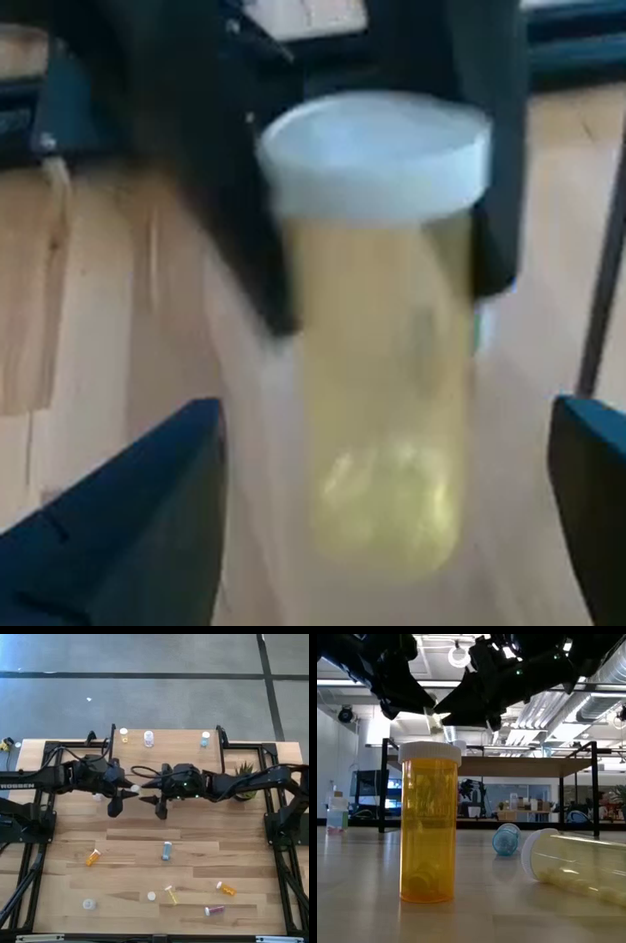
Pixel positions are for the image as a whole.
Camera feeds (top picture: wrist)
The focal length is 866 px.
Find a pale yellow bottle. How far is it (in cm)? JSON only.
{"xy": [379, 323], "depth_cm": 11.1}
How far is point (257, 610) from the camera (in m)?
0.29
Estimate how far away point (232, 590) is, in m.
0.29
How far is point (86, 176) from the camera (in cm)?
47.7
